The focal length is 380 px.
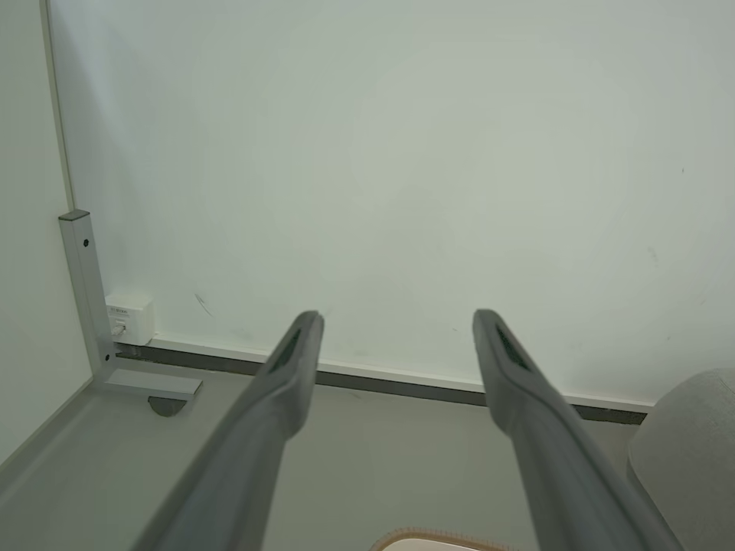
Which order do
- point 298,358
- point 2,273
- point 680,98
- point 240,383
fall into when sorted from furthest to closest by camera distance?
point 240,383 > point 680,98 > point 2,273 > point 298,358

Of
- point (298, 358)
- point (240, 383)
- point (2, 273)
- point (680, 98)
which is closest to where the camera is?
point (298, 358)

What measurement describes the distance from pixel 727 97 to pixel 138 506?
117.0cm

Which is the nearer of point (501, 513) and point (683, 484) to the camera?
point (683, 484)

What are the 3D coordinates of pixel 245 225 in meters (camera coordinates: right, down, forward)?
(-0.230, -0.095, 0.728)

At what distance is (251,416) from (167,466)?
0.70 meters

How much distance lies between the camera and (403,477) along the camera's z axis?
0.67m

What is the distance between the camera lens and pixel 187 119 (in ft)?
2.16

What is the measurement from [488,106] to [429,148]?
0.387 feet

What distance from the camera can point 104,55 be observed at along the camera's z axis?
2.058 ft

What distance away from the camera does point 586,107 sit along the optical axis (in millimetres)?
610

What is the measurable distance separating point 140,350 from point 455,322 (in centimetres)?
68.5

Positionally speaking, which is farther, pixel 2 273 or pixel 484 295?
pixel 484 295

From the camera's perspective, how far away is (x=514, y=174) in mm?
661

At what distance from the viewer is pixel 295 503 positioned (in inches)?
23.67

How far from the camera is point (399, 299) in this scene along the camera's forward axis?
77.2 centimetres

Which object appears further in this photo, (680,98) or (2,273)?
(680,98)

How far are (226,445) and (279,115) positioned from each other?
26.18 inches

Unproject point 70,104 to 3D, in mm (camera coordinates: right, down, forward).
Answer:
(-511, -295, 659)

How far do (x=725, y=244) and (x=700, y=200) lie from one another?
121mm

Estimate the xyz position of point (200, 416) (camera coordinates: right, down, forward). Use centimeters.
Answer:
(-32.9, 27.9, 73.7)

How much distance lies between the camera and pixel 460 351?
816mm

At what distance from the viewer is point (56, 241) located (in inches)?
22.40
